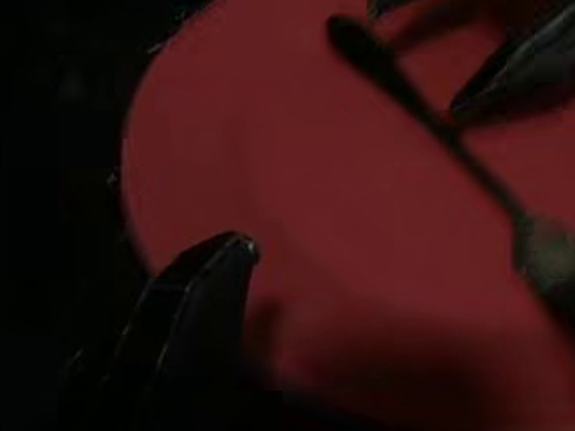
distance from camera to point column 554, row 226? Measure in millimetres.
202
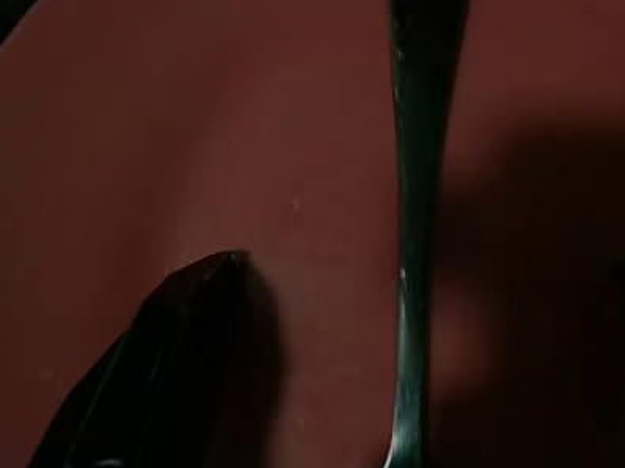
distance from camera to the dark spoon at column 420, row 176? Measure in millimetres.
109
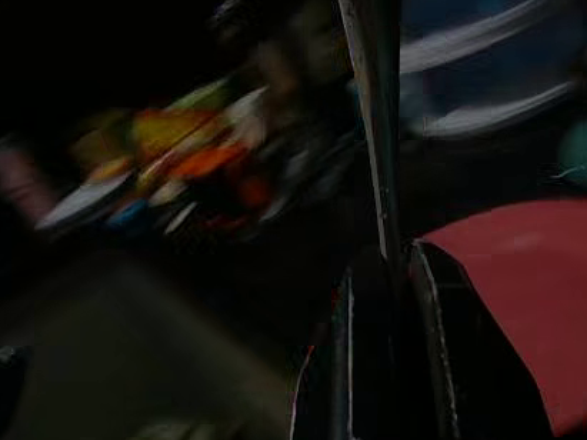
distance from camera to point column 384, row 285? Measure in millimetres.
87
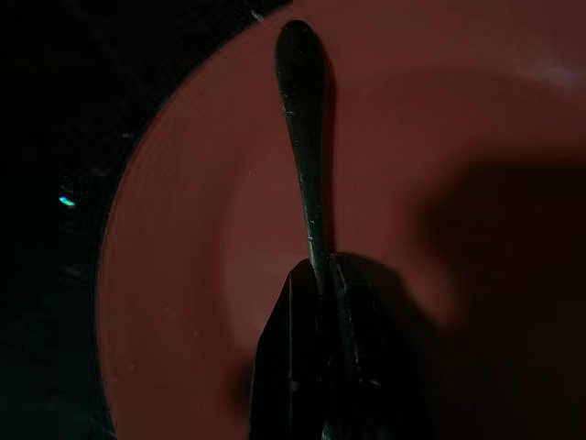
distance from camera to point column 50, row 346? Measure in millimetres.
129
